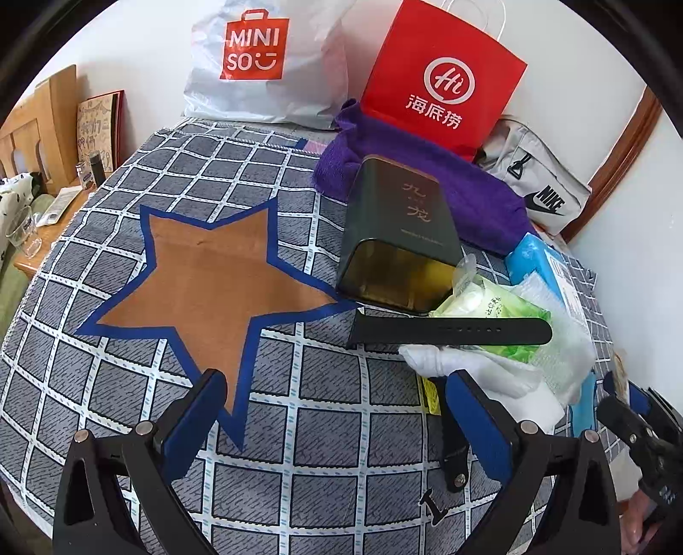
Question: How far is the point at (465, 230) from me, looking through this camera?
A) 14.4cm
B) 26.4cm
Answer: B) 26.4cm

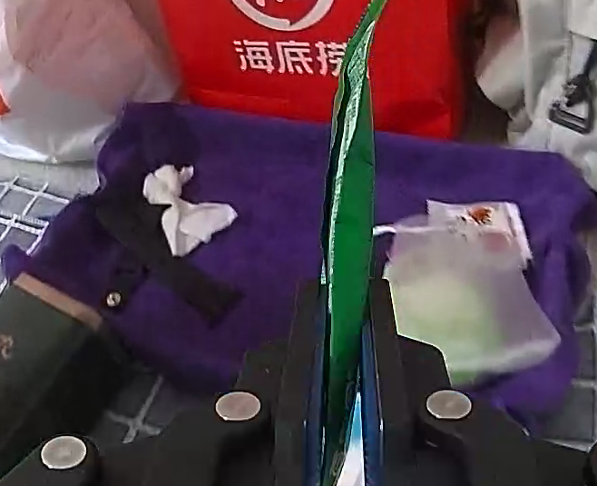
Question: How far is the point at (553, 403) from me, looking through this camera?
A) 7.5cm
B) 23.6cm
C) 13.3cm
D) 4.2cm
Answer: B) 23.6cm

